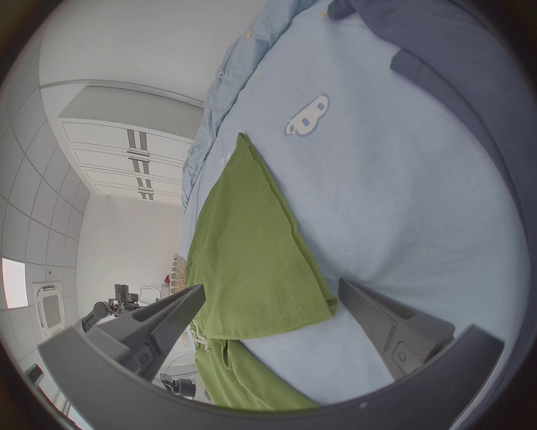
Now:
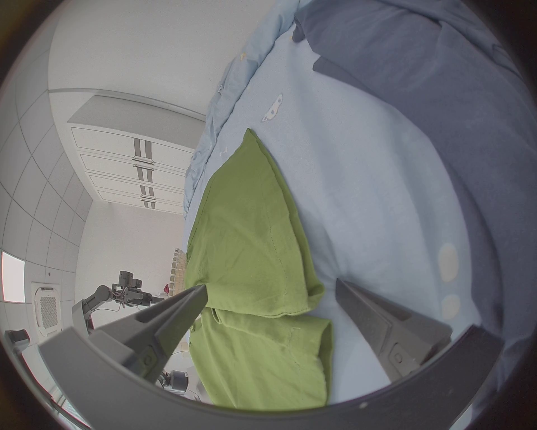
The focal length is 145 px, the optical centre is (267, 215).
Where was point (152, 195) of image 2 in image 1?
[150, 186]
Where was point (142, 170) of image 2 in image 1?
[138, 162]
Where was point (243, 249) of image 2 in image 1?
[262, 333]
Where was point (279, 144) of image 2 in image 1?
[327, 192]
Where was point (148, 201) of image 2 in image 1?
[146, 193]
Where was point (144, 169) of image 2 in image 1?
[140, 161]
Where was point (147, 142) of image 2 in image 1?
[141, 133]
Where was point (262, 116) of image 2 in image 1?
[284, 120]
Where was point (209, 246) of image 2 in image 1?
[211, 284]
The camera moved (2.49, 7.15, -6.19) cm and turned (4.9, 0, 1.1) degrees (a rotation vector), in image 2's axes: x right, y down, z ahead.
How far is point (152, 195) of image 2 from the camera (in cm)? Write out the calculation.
Same point in image 1: (150, 186)
Lens distortion: too large to triangulate
Depth by eye ≈ 172.9 cm
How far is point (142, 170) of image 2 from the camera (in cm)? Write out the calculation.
Same point in image 1: (138, 162)
Lens distortion: too large to triangulate
Depth by eye ≈ 129.3 cm
